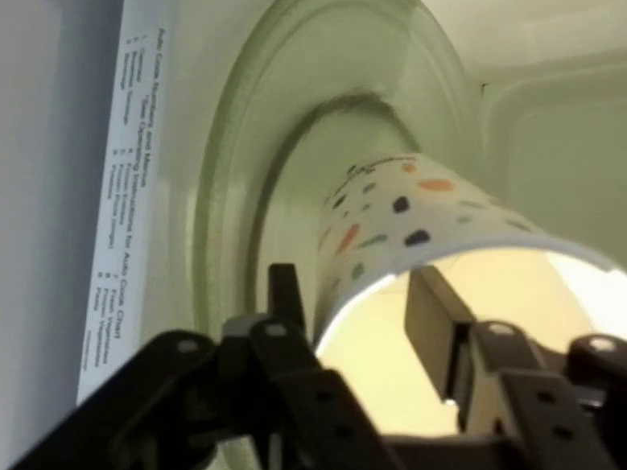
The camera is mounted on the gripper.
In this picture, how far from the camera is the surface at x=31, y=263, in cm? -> 19.6 cm
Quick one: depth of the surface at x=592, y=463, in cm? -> 8.4 cm
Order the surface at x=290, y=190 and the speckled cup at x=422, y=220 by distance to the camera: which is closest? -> the speckled cup at x=422, y=220
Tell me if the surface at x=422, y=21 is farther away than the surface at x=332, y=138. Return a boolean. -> true
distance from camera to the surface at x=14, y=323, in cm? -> 19.1 cm
